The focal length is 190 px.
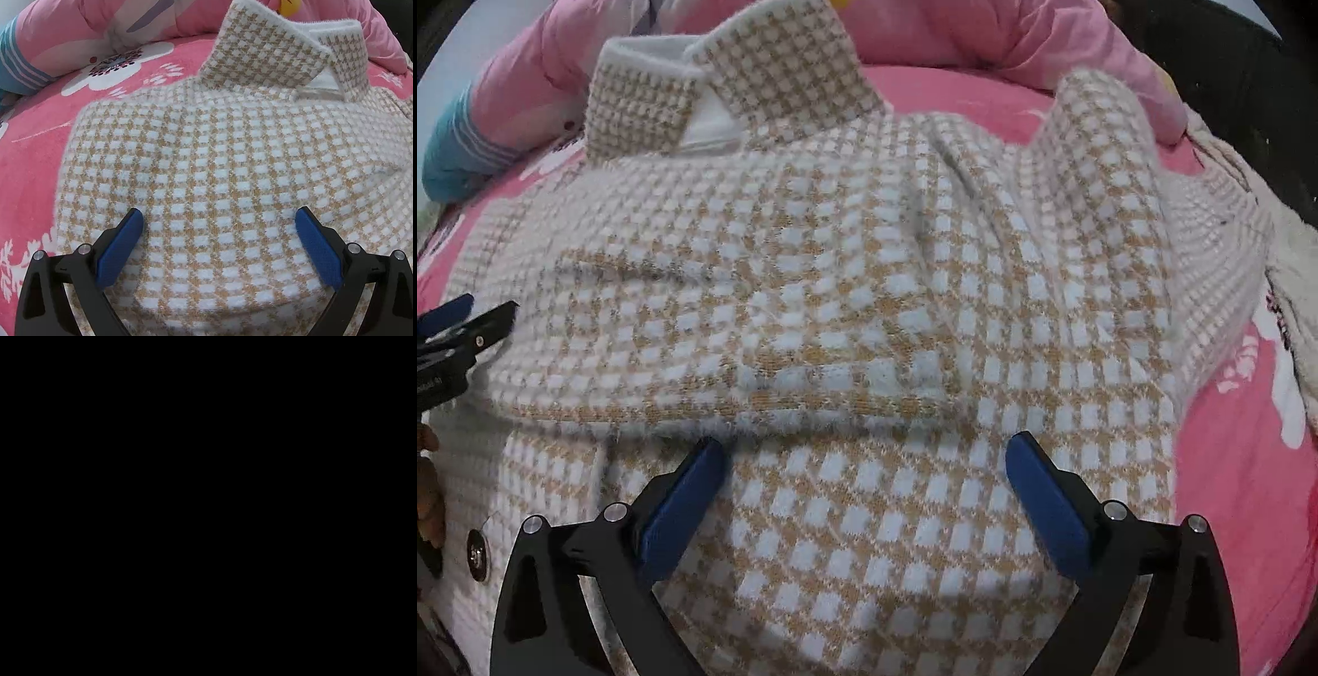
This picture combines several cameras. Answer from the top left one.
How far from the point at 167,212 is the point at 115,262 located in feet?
0.153

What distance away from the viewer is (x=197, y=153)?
13.7 centimetres

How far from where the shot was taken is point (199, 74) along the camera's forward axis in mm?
198

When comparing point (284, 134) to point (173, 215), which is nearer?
point (173, 215)

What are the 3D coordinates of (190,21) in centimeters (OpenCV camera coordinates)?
(-4.0, -30.7, 31.3)

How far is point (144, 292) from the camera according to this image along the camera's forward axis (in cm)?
8.2

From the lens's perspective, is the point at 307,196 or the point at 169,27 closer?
the point at 307,196

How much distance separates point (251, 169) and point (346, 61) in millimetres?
188

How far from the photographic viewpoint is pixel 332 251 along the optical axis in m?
0.063

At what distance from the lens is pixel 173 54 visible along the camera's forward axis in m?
0.297

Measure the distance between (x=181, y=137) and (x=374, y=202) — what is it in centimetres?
15.4

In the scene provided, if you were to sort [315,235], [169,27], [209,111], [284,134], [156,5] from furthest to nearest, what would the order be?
[169,27]
[156,5]
[209,111]
[284,134]
[315,235]

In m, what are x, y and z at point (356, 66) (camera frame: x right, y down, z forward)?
(0.185, -0.126, 0.154)

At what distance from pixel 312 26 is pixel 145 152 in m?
0.230

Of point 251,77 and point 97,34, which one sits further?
point 97,34

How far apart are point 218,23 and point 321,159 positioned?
1.237ft

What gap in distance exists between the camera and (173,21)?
0.303 meters

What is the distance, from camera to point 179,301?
0.078 meters

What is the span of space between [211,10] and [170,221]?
15.72 inches

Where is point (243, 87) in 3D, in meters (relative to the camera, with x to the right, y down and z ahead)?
(0.039, -0.086, 0.188)

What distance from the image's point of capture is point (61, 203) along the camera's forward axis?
0.103 meters

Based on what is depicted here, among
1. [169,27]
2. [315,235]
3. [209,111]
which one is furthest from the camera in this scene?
[169,27]

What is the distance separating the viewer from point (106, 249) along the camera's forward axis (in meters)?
0.071
